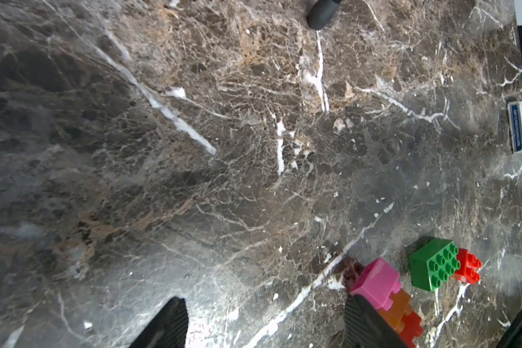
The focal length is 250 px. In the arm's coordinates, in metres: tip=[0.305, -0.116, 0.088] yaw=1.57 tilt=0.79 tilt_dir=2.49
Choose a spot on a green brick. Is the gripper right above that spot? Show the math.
Green brick: at (434, 263)
Spot straight below the gripper: (201, 264)
Gap right in the image ~ 0.243 m
Gap up in the image ~ -0.025 m
Image right, in the arm's axes = (cos(yaw), sin(yaw)) = (cos(1.57), sin(1.57)) = (0.001, 1.000)
Image up, in the arm's axes = (-sin(yaw), cos(yaw)) = (-1.000, 0.001)
Move = gap right * image right + gap up * image up = 0.243 * (0.001, 1.000) + (-0.025) * (-1.000, 0.001) = (0.025, 0.243) m
Target = tip + move = (0.305, -0.116) + (0.025, 0.243) = (0.330, 0.127) m
Distance to move = sqrt(0.025**2 + 0.243**2) = 0.244 m
Lined up (within 0.02 m)? 0.244 >= 0.02, so no
